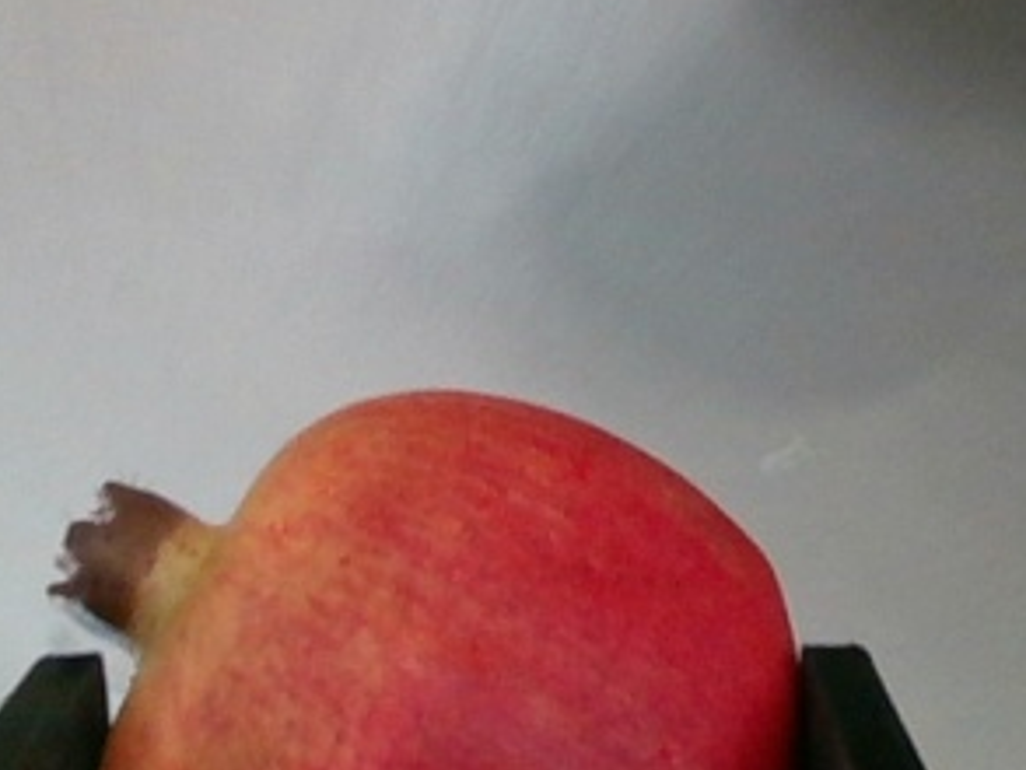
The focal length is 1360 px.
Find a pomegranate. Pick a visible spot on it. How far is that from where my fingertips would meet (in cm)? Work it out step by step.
Where the fingertips would meet: at (455, 687), depth ≈ 16.4 cm
Pomegranate: at (446, 768), depth ≈ 11.9 cm
Forward = object depth - fingertip depth = 11.9 - 16.4 = -4.5 cm
Right of the fingertips ≈ 0.2 cm
Down from the fingertips ≈ -0.9 cm
Total distance = √(forward² + right² + down²) = √((-4.5)² + 0.2² + (-0.9)²) = 4.6 cm
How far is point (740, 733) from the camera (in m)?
0.131
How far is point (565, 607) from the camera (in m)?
0.128
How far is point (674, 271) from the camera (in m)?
0.257
